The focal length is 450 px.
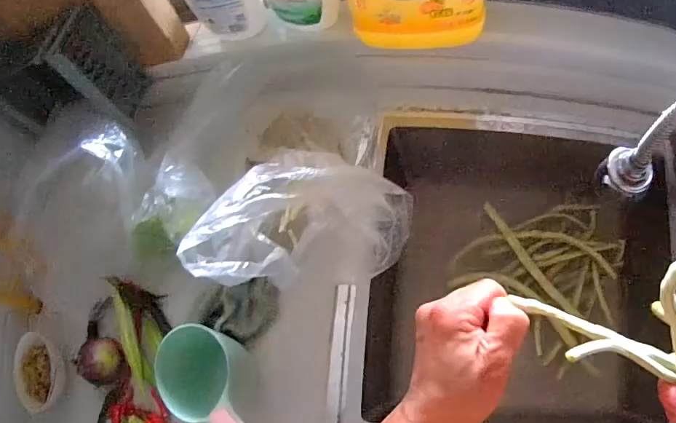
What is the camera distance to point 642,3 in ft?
1.479

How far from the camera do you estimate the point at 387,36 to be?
479 millimetres

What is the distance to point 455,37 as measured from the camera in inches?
18.26

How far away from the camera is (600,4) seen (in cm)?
47.0

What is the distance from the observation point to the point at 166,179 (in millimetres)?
515

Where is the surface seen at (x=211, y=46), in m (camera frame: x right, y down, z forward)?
(-0.191, -0.240, 0.604)

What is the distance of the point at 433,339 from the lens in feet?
0.853

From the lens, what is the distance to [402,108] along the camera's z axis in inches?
22.40

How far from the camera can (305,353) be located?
517mm

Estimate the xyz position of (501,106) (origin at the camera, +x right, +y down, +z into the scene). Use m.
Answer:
(0.199, -0.141, 0.540)

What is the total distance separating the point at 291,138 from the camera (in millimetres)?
569

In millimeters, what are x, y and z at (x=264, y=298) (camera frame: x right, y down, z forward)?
(-88, 97, 518)
